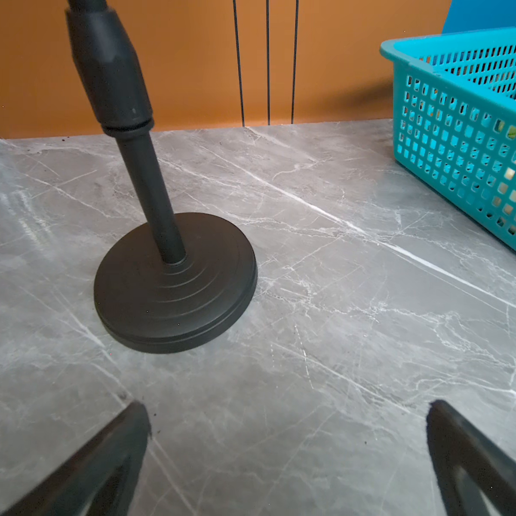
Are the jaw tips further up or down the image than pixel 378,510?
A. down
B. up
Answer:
B
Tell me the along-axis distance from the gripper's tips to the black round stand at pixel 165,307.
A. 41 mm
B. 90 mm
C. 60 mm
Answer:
B
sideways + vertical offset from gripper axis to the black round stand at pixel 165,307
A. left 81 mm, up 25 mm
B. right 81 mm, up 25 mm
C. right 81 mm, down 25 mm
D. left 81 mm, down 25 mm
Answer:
D
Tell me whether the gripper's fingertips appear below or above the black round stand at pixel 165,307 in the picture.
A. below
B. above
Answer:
A
